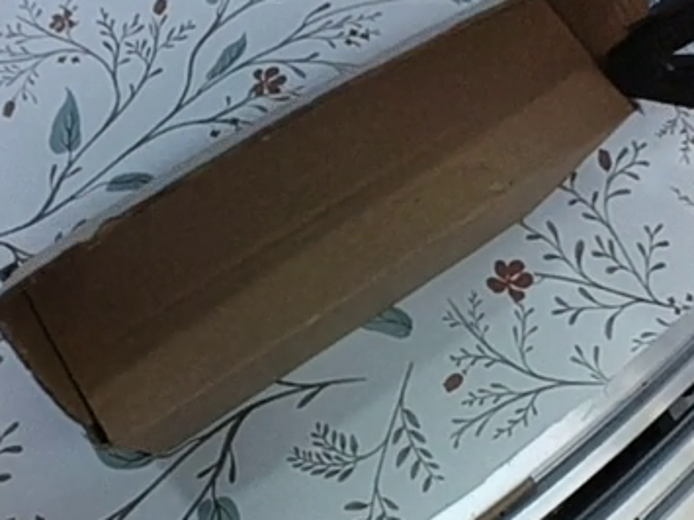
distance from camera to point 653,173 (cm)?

29.2

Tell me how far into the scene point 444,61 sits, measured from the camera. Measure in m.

0.169

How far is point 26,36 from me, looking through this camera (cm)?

27.3

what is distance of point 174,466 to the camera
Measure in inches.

8.8

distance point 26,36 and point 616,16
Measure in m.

0.249

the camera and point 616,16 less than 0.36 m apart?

Yes.

